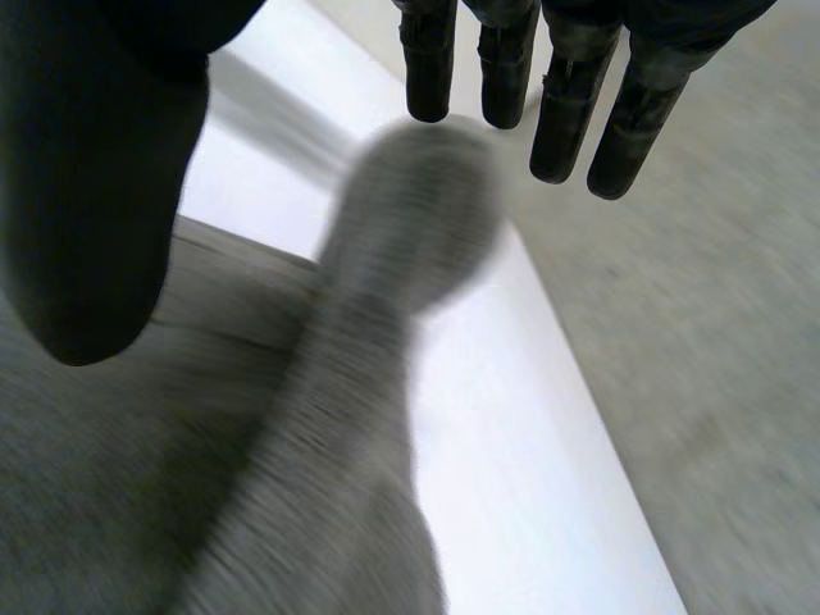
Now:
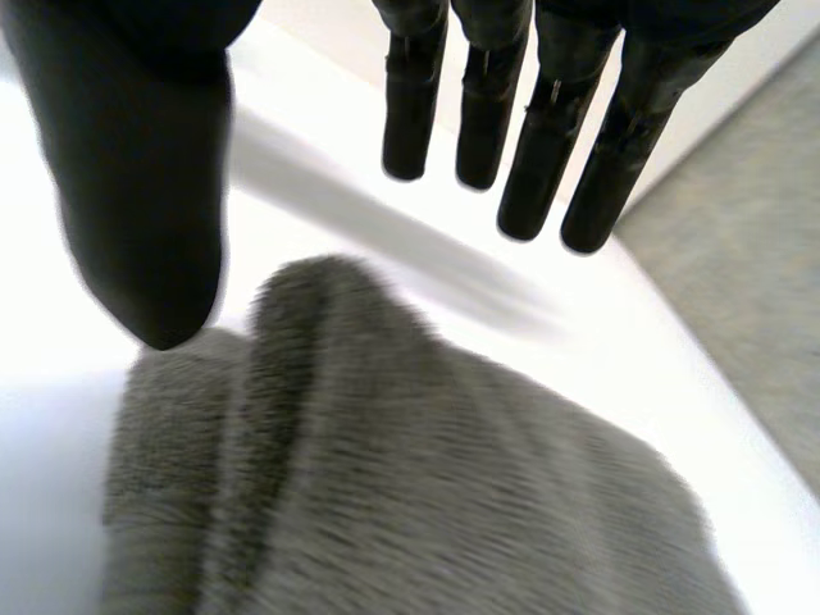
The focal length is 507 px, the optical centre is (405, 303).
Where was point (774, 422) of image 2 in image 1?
[570, 324]
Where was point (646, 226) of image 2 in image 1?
[507, 146]
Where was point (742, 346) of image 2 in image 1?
[560, 261]
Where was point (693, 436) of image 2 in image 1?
[493, 321]
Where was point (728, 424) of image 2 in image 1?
[530, 319]
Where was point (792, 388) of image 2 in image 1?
[588, 298]
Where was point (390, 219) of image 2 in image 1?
[237, 86]
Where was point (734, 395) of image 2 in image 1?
[546, 300]
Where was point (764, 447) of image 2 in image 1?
[556, 341]
